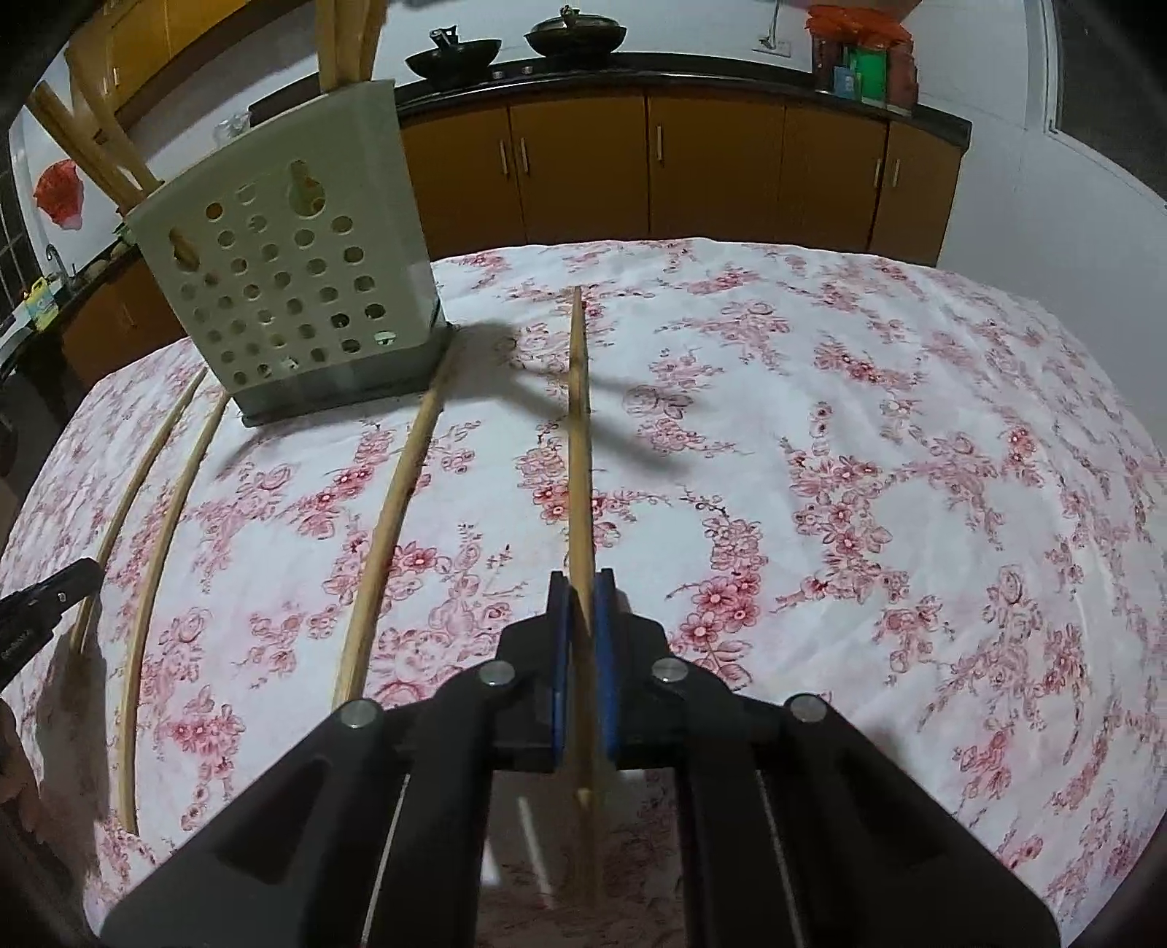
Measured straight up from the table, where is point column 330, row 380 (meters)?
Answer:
0.015 m
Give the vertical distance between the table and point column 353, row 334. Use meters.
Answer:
0.037 m
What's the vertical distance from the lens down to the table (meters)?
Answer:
0.127 m
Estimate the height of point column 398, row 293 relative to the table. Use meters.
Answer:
0.051 m
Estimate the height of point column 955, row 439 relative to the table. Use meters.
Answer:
0.000 m
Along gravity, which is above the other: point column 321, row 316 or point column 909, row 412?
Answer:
point column 321, row 316
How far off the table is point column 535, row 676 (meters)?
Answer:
0.046 m
